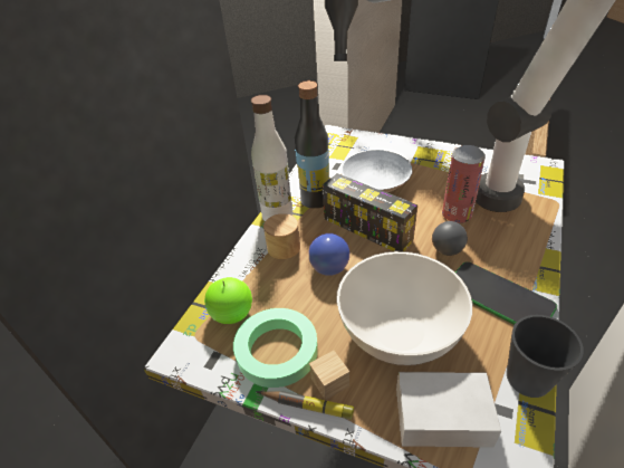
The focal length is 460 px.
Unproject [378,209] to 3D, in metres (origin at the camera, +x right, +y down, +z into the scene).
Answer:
(0.109, -0.040, 0.745)

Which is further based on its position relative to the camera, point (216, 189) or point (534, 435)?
point (216, 189)

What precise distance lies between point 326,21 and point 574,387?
60.40 inches

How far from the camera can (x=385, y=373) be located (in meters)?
0.610

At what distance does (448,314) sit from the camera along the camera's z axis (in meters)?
0.644

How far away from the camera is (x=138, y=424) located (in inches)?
42.52

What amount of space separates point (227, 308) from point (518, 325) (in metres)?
0.384

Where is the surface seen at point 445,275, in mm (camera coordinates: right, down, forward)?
(190, 59, 650)

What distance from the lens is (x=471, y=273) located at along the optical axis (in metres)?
0.723

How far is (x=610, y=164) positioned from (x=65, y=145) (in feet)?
7.961

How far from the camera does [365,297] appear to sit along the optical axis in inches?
26.77

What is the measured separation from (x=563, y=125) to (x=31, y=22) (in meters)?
2.647

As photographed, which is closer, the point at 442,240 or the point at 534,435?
the point at 534,435

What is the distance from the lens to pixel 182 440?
1.291m

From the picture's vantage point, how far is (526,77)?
27.23 inches

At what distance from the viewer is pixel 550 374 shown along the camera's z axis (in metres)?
0.518

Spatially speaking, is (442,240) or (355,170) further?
(355,170)
